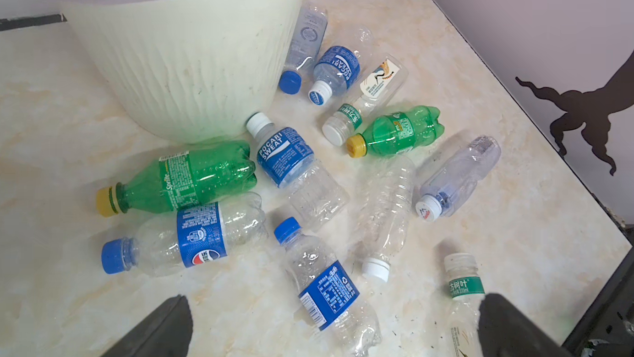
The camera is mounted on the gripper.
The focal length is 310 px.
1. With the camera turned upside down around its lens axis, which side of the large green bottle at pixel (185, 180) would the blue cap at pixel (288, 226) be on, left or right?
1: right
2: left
2
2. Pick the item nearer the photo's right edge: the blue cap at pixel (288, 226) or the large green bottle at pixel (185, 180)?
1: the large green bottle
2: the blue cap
2
